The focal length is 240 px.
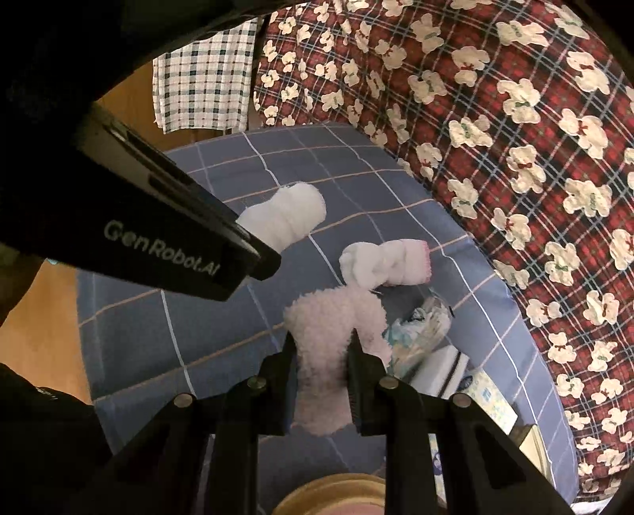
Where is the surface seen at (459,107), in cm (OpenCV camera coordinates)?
(21.6, -25.6, 26.8)

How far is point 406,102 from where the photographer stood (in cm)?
34.3

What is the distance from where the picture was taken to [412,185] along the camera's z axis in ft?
1.37

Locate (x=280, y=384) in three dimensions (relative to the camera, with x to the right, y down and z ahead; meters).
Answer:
(-0.014, 0.039, 0.078)

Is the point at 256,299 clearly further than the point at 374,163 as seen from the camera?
No

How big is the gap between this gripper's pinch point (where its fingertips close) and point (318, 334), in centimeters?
3.0

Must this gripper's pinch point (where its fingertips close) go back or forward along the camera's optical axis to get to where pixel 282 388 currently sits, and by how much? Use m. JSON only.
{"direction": "back", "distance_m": 0.053}

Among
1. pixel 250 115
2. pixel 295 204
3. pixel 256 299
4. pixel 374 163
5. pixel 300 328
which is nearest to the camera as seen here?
pixel 300 328

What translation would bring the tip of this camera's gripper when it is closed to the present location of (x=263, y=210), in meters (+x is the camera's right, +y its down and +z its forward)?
(-0.033, -0.072, 0.005)

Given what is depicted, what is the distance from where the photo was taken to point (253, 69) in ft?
2.01

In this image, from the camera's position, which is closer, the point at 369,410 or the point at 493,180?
the point at 369,410

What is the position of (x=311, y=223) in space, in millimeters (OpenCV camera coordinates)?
(-5, -30, 146)

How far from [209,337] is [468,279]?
0.36 metres

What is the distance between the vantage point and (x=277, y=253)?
133 millimetres

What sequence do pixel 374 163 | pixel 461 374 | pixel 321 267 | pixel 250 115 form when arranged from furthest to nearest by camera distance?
pixel 250 115
pixel 374 163
pixel 321 267
pixel 461 374

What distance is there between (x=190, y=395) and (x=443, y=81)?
464 mm

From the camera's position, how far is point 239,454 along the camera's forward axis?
0.05 metres

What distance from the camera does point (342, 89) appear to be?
1.602 feet

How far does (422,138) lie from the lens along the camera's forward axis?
1.191 feet

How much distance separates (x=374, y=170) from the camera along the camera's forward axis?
414mm

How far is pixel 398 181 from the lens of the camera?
41.3 cm

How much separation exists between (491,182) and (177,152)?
1.710ft

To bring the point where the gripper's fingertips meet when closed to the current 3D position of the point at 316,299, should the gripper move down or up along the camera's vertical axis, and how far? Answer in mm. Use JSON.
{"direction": "up", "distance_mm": 23}

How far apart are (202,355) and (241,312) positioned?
0.06 m

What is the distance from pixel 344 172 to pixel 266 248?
1.031 ft

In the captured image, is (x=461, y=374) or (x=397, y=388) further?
(x=461, y=374)

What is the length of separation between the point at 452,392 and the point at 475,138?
1.147ft
